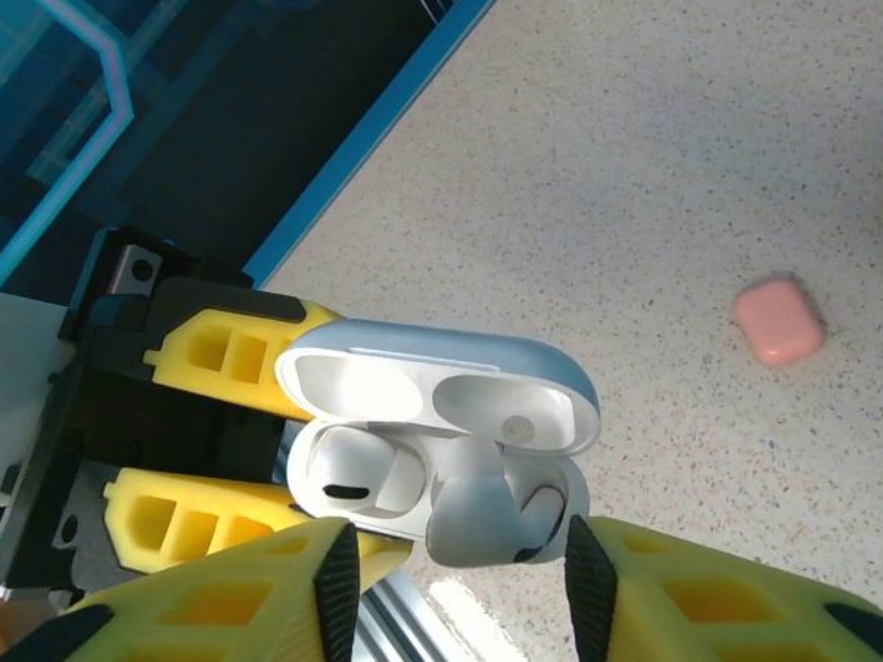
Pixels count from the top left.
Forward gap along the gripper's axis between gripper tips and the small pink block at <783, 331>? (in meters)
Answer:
about 0.28m
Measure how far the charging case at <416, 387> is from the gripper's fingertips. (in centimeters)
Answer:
about 3cm
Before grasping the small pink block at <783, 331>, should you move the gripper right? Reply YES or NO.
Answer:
YES
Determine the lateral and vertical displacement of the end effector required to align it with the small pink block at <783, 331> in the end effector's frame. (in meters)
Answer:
right: 0.22m, down: 0.10m
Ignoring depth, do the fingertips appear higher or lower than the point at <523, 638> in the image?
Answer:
higher
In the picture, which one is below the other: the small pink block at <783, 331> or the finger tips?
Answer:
the finger tips
